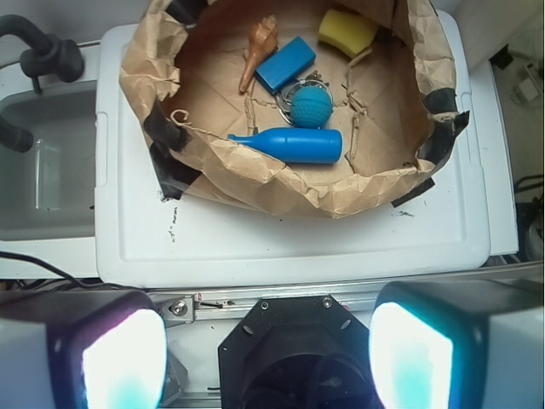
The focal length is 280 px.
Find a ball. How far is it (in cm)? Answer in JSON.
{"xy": [311, 102], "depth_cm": 26.3}
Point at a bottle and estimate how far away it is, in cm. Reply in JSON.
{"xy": [294, 145], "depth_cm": 26.9}
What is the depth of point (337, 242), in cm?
28.0
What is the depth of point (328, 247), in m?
0.280
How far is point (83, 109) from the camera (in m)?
0.315
